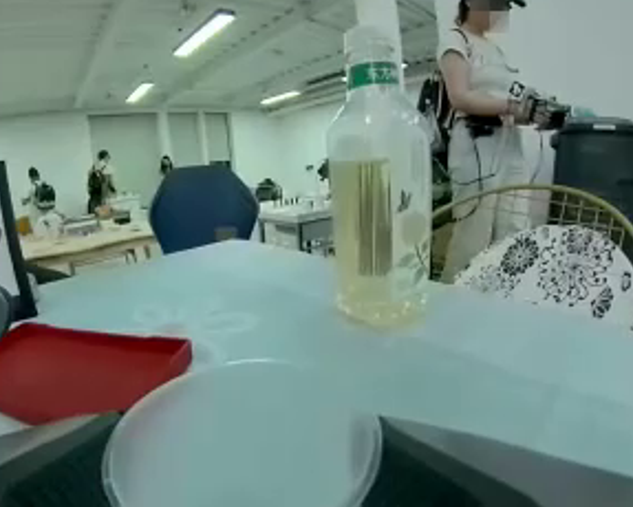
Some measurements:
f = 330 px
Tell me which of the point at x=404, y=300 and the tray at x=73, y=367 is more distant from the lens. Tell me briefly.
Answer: The point at x=404, y=300 sits farther back.
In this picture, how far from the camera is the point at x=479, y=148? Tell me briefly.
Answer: The point at x=479, y=148 sits about 1.32 m away.
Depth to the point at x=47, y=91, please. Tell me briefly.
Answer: I'd say 3.71 m.
